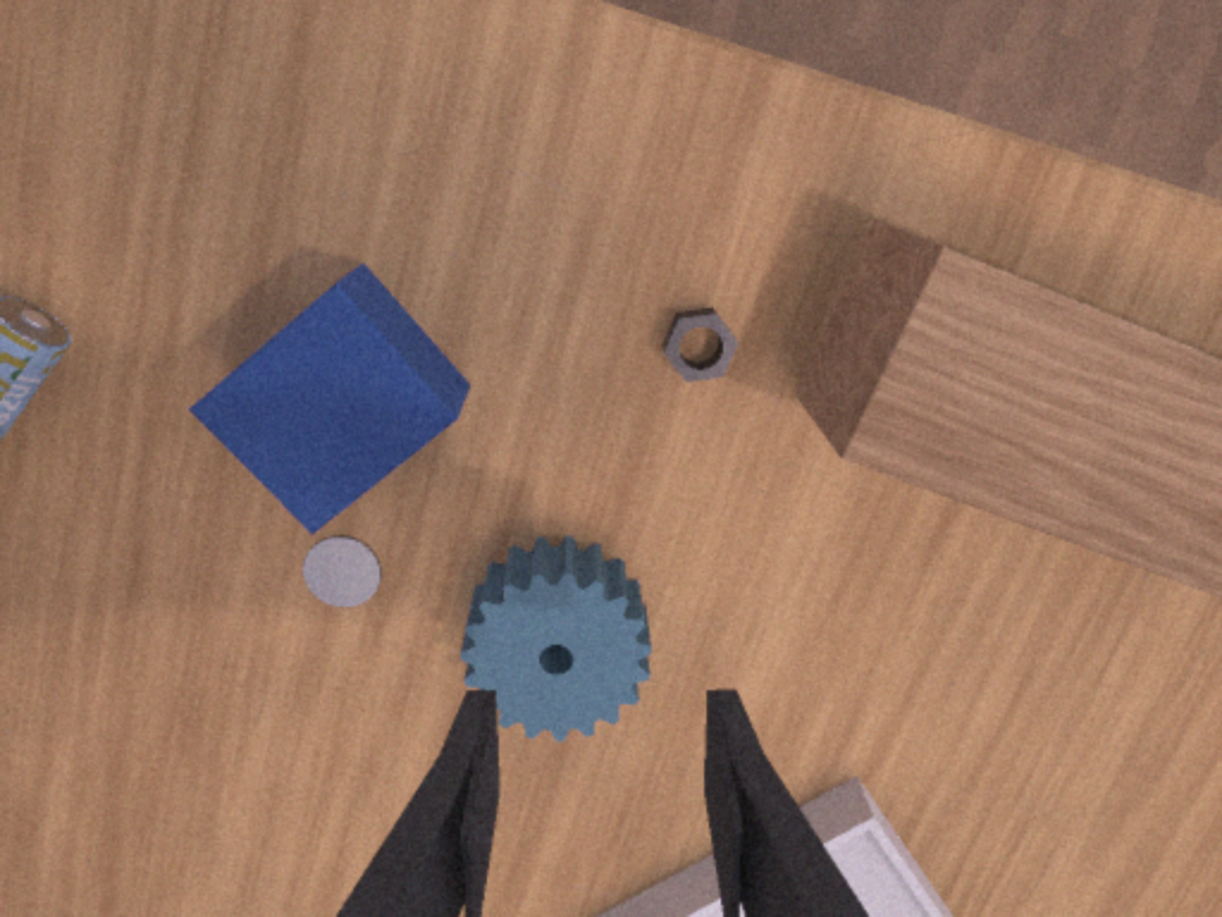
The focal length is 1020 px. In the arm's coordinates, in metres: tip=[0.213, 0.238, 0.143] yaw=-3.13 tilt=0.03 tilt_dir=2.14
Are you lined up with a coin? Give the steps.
Coin: pixel (342, 571)
Spot straight below the gripper: (595, 535)
Gap right in the picture ≈ -0.068 m
Gap up in the picture ≈ -0.008 m
Picture right, in the arm's axes = (cos(yaw), sin(yaw)) = (cos(-3.13), sin(-3.13)) = (-1.000, -0.012)
Picture up, in the arm's axes = (-sin(yaw), cos(yaw)) = (0.012, -1.000)
Move = gap right × picture right + gap up × picture up = -0.068 × (-1.000, -0.012) + (-0.008) × (0.012, -1.000) = (0.068, 0.009) m
Goal = tip + move = (0.213, 0.238) + (0.068, 0.009) = (0.281, 0.247) m
Distance to move = √(0.068² + 0.009²) = 0.069 m
Lined up (within 0.02 m)? 0.069 ≥ 0.02, so no
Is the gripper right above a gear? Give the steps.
Gear: pixel (566, 614)
Spot straight below the gripper: (595, 535)
Gap right in the picture ≈ -0.007 m
Gap up in the picture ≈ -0.011 m
Picture right, in the arm's axes = (cos(yaw), sin(yaw)) = (cos(-3.13), sin(-3.13)) = (-1.000, -0.012)
Picture up, in the arm's axes = (-sin(yaw), cos(yaw)) = (0.012, -1.000)
Move = gap right × picture right + gap up × picture up = -0.007 × (-1.000, -0.012) + (-0.011) × (0.012, -1.000) = (0.007, 0.011) m
Goal = tip + move = (0.213, 0.238) + (0.007, 0.011) = (0.220, 0.249) m
Distance to move = √(0.007² + 0.011²) = 0.013 m
Lined up (within 0.02 m)? 0.013 < 0.02, so yes
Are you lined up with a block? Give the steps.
Block: pixel (335, 399)
Spot straight below the gripper: (595, 535)
Gap right in the picture ≈ -0.057 m
Gap up in the picture ≈ 0.048 m
Picture right, in the arm's axes = (cos(yaw), sin(yaw)) = (cos(-3.13), sin(-3.13)) = (-1.000, -0.012)
Picture up, in the arm's axes = (-sin(yaw), cos(yaw)) = (0.012, -1.000)
Move = gap right × picture right + gap up × picture up = -0.057 × (-1.000, -0.012) + 0.048 × (0.012, -1.000) = (0.058, -0.047) m
Goal = tip + move = (0.213, 0.238) + (0.058, -0.047) = (0.271, 0.191) m
Distance to move = √(0.058² + (-0.047)²) = 0.075 m
Lined up (within 0.02 m)? 0.075 ≥ 0.02, so no
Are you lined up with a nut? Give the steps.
Nut: pixel (707, 366)
Spot straight below the gripper: (595, 535)
Gap right in the picture ≈ 0.029 m
Gap up in the picture ≈ 0.049 m
Picture right, in the arm's axes = (cos(yaw), sin(yaw)) = (cos(-3.13), sin(-3.13)) = (-1.000, -0.012)
Picture up, in the arm's axes = (-sin(yaw), cos(yaw)) = (0.012, -1.000)
Move = gap right × picture right + gap up × picture up = 0.029 × (-1.000, -0.012) + 0.049 × (0.012, -1.000) = (-0.028, -0.049) m
Goal = tip + move = (0.213, 0.238) + (-0.028, -0.049) = (0.185, 0.189) m
Distance to move = √((-0.028)² + (-0.049)²) = 0.056 m
Lined up (within 0.02 m)? 0.056 ≥ 0.02, so no
